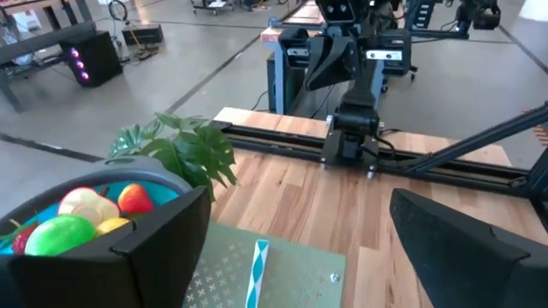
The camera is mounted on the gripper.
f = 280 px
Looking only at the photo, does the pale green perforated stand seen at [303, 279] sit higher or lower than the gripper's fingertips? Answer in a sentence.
The pale green perforated stand seen at [303, 279] is lower in the photo.
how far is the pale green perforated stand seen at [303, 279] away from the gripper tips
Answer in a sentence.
The gap from the gripper tips to the pale green perforated stand seen at [303, 279] is around 20.5 centimeters.
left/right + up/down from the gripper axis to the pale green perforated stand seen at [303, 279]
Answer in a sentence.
Aligning the claw with the pale green perforated stand seen at [303, 279] in the gripper's frame takes 1.8 centimeters to the right and 16.0 centimeters down.
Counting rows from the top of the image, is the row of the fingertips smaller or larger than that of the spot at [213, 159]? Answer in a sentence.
The row number is larger for the fingertips.
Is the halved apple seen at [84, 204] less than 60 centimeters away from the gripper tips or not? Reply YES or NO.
YES.
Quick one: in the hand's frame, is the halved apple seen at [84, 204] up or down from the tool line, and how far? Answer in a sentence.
The up/down offset of the halved apple seen at [84, 204] from the tool axis, in the gripper frame, is 8.5 centimeters down.
